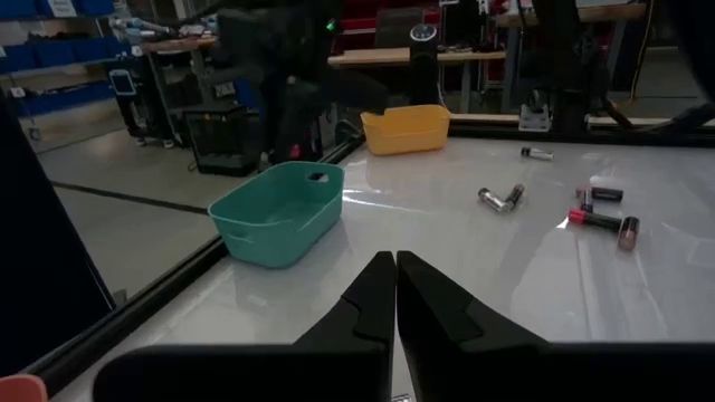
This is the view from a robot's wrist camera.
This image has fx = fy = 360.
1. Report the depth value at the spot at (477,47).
The spot at (477,47) sits about 286.0 cm away.
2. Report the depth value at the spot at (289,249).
The spot at (289,249) sits about 36.5 cm away.
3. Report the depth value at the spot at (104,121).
The spot at (104,121) sits about 428.6 cm away.
